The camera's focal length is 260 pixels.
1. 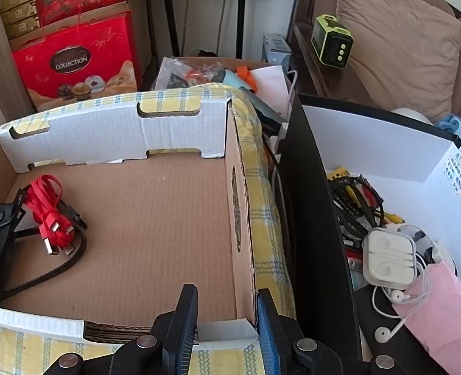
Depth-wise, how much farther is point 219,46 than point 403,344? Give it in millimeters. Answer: Around 758 mm.
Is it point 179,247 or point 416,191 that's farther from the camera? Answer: Point 416,191.
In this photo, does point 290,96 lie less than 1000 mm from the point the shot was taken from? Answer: Yes.
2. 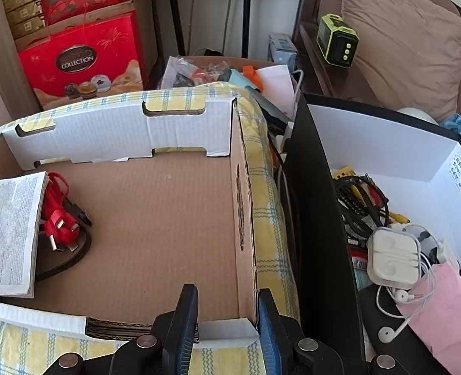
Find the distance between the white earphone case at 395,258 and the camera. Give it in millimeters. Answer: Around 219 mm.
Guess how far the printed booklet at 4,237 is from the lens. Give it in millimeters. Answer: Around 144 mm.
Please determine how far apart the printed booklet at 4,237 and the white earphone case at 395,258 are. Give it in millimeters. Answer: Around 352 mm.
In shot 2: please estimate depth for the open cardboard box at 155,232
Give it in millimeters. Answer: Around 193 mm.
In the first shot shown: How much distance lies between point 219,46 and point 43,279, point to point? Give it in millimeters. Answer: Around 1010 mm.
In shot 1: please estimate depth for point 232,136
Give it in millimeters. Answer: Around 200 mm.
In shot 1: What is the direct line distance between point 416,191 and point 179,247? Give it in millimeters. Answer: Around 384 mm.
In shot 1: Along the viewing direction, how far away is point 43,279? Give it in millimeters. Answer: Around 157 mm.
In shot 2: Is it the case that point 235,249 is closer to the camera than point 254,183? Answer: Yes.
